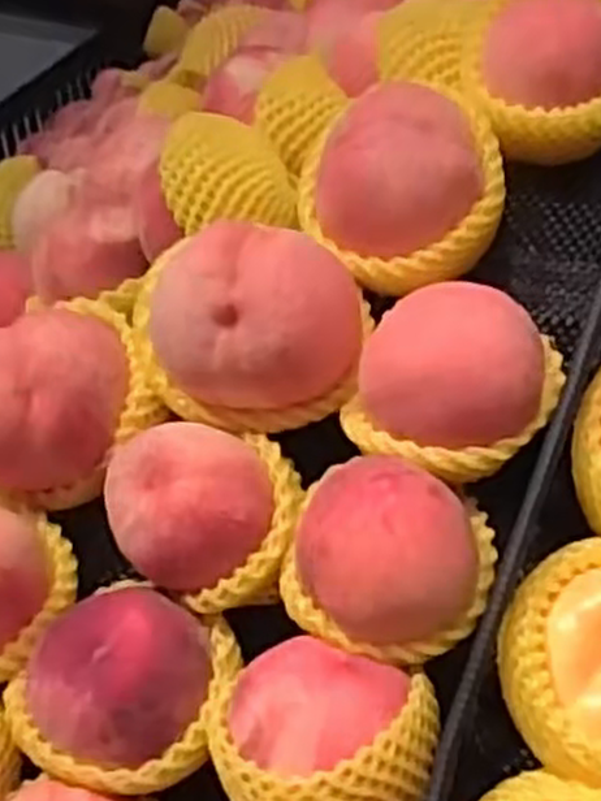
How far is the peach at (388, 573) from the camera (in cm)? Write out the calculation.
Edges: (295, 526), (487, 590)
Physical span ≈ 9.1 cm
Span in pixels = √((487 − 295)² + (590 − 526)²) = 202 px
Focal length ≈ 1010 px
Distance from the camera = focal length × physical span ÷ span in pixels = 1010 × 9.1 ÷ 202 = 45.5 cm
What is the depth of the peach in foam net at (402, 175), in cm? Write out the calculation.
Edges: (402, 81), (402, 295)
Physical span ≈ 11.1 cm
Span in pixels = 295 − 81 = 214 px
Distance from the camera = focal length × physical span ÷ span in pixels = 1010 × 11.1 ÷ 214 = 52.4 cm
